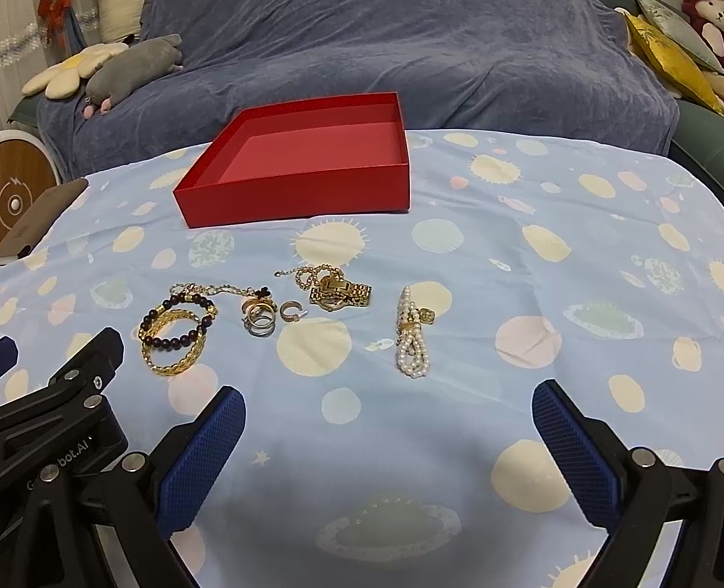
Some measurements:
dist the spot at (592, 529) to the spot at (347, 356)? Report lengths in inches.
About 7.6 in
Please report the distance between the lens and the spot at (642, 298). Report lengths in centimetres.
About 23.8 cm
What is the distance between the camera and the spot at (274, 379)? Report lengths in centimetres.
About 22.5 cm
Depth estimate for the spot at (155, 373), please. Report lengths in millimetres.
About 231 mm
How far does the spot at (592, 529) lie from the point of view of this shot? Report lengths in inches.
About 5.3 in
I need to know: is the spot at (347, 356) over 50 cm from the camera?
No
